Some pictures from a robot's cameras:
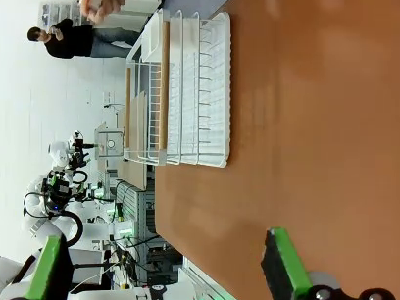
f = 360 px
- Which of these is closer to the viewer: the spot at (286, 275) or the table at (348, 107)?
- The spot at (286, 275).
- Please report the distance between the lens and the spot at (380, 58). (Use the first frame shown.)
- 13.6 inches.
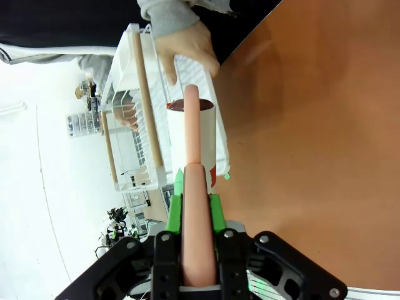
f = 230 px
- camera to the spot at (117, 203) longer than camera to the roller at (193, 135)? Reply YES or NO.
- YES.
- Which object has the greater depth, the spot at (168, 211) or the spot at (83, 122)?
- The spot at (83, 122).
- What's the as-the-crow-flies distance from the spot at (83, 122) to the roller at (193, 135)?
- 209.2 inches.
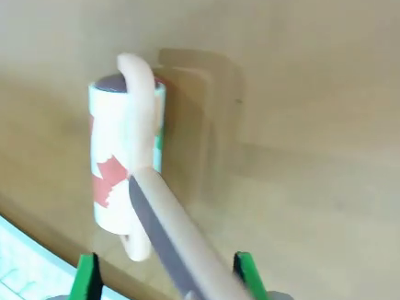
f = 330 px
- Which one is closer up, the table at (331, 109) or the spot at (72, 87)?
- The table at (331, 109).
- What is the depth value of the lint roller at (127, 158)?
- 7.4 inches.
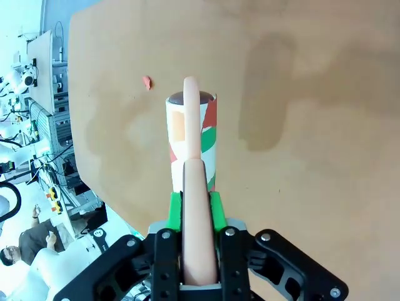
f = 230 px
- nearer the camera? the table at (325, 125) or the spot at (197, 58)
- The table at (325, 125).
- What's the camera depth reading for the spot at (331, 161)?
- 8.9 inches.
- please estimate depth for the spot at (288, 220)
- 11.1 inches.
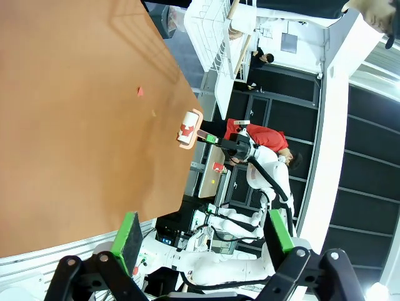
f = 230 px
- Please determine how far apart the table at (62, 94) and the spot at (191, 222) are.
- 62.9 inches.
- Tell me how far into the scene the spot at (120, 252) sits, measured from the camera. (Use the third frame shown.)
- 12.0 inches.
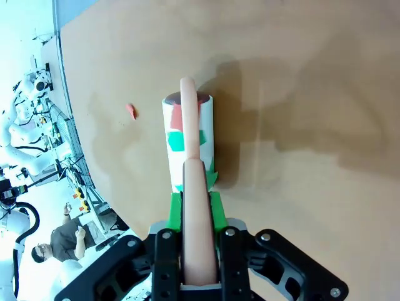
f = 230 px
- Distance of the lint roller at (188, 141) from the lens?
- 6.6 inches.
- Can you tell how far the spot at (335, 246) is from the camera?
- 6.4 inches.
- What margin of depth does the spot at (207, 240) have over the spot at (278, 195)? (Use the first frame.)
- 10.1 inches.
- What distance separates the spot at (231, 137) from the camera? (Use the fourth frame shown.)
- 12.1 inches.
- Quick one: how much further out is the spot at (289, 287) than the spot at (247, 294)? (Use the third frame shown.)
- 5.7 inches.
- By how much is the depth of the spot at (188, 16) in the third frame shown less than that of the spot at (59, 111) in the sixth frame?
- 56.4 inches.
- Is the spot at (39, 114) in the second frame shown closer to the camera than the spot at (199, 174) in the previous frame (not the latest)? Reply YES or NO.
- NO.
